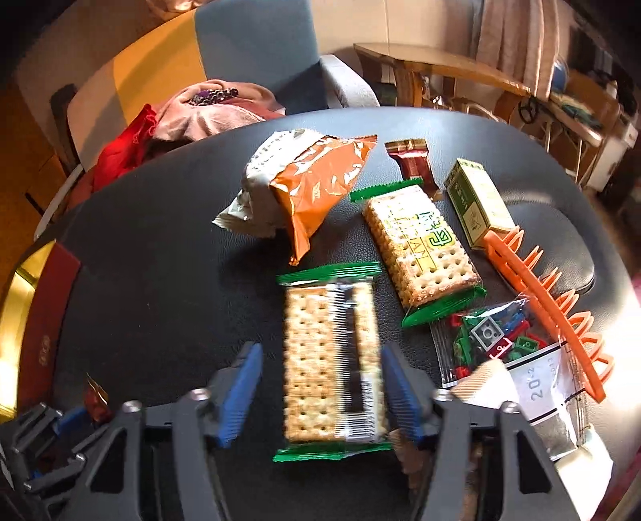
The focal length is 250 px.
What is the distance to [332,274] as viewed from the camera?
0.136 meters

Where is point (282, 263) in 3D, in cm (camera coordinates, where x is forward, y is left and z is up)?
(17.3, 2.6, 1.2)

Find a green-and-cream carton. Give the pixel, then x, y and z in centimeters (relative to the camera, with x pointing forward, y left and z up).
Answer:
[476,204], at (14.8, -11.5, 5.6)

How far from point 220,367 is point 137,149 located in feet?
2.006

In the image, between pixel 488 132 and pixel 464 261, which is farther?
pixel 488 132

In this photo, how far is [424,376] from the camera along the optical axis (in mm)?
84

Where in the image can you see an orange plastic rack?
[549, 296]

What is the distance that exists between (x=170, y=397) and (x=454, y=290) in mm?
195

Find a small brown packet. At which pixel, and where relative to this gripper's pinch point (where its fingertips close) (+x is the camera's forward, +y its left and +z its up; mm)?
(414, 162), offset (48, -78, 135)

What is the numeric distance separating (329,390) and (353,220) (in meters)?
0.128

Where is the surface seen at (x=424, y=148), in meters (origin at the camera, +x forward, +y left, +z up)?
(0.177, -0.091, 0.115)

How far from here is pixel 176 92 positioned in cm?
54.7

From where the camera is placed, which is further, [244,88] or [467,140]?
[244,88]

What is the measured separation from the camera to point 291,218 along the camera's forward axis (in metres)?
0.134

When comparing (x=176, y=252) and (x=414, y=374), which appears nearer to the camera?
(x=414, y=374)

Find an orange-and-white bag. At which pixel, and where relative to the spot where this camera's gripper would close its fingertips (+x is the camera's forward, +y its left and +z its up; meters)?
[308, 188], offset (0.010, 0.007, 0.091)

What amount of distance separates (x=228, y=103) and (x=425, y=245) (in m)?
0.557

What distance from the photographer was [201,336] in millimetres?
153

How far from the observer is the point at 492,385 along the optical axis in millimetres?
79

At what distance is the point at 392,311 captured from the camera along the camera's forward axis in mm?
148

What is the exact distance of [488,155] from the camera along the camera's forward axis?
8.70 inches
